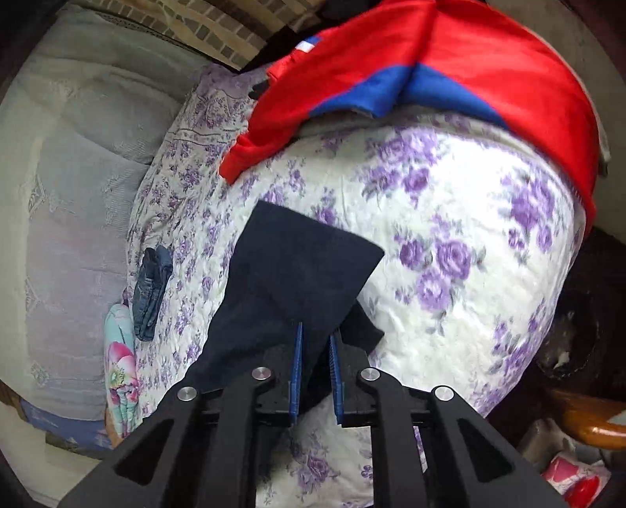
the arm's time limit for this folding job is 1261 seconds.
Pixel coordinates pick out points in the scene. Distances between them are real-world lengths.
What is the distance between the spot at (201, 265) and the spot at (142, 290), measured point to point?
Answer: 35.0cm.
Calculate the distance from the pale turquoise floral cloth located at (120, 364) to the spot at (131, 361).
Answer: 5.1cm.
The pale turquoise floral cloth located at (120, 364) and the spot at (201, 265): which of them is farther from the lens?
Answer: The pale turquoise floral cloth located at (120, 364).
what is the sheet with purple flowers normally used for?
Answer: it's normally used to cover a bed or mattress.
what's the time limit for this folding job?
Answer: the time limit is 1261 seconds.
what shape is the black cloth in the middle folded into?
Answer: roughly a long rectangle
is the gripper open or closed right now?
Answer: slightly open
